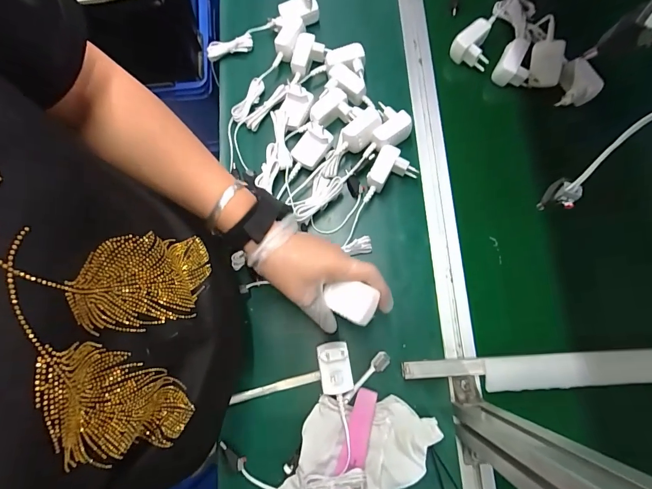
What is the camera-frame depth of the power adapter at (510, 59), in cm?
56.1
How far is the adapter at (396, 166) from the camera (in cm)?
51.1
